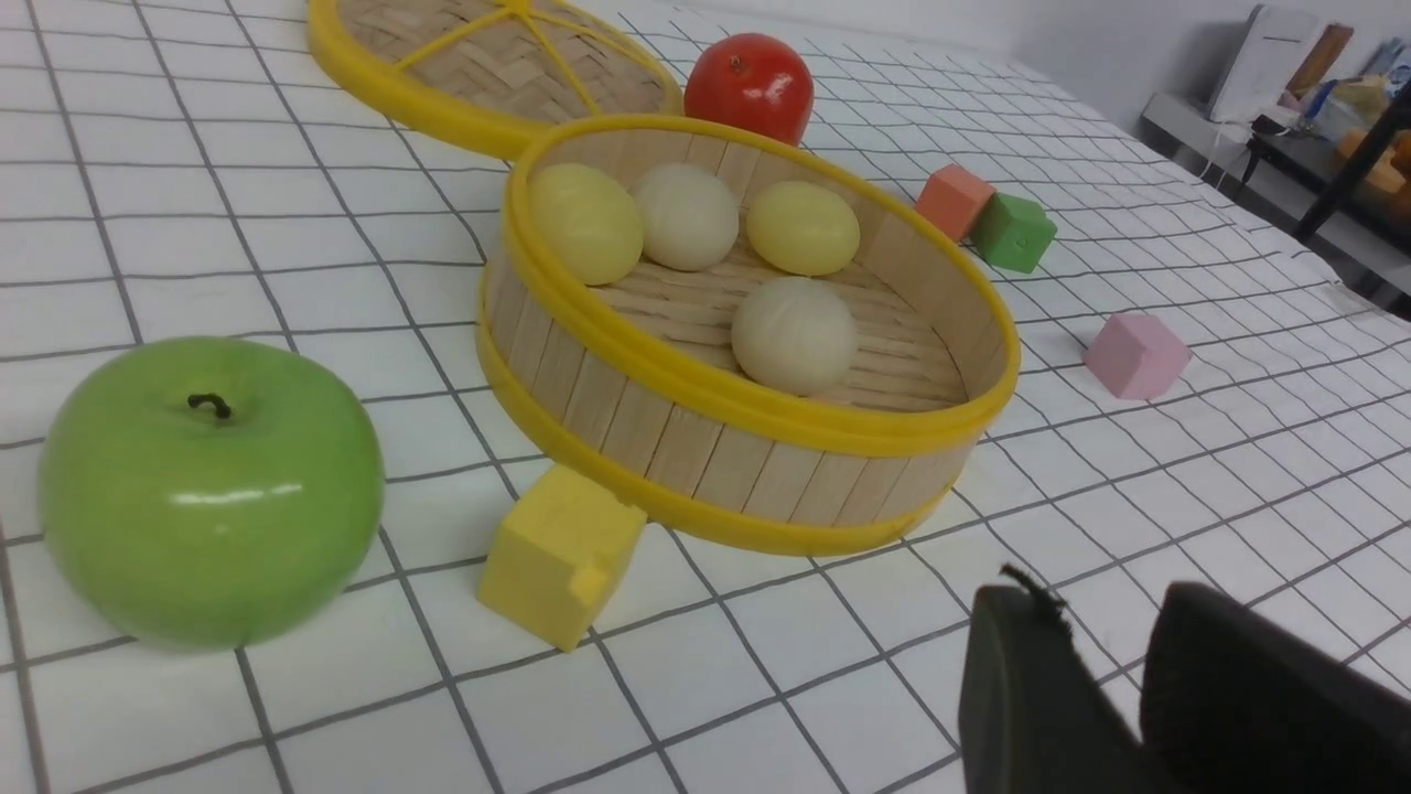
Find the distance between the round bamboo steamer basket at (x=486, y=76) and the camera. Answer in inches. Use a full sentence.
From the viewpoint of this photo, the round bamboo steamer basket at (x=486, y=76) is 21.1 in away.
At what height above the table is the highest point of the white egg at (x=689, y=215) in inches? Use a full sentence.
Measured up from the table, the highest point of the white egg at (x=689, y=215) is at 2.5 in.
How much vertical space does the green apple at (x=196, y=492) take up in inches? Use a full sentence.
In this pose, the height of the green apple at (x=196, y=492) is 2.6 in.
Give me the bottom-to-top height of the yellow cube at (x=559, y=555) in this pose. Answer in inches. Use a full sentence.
The yellow cube at (x=559, y=555) rises 1.3 in from the table.
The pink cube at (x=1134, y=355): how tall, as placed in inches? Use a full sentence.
As it sits, the pink cube at (x=1134, y=355) is 1.4 in tall.
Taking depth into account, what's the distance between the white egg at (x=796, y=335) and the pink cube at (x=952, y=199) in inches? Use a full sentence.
The Euclidean distance from the white egg at (x=796, y=335) to the pink cube at (x=952, y=199) measures 11.2 in.
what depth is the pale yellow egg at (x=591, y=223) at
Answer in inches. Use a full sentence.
From where the picture was taken, the pale yellow egg at (x=591, y=223) is about 15.2 in away.
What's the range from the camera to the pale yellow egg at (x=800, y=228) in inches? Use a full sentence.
Looking through the camera, the pale yellow egg at (x=800, y=228) is about 17.9 in away.
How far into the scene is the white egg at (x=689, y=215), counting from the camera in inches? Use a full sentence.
The white egg at (x=689, y=215) lies at roughly 16.6 in from the camera.
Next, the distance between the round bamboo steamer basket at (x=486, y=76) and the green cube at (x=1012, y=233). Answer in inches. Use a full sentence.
The vector from the round bamboo steamer basket at (x=486, y=76) to the green cube at (x=1012, y=233) has a length of 12.6 in.
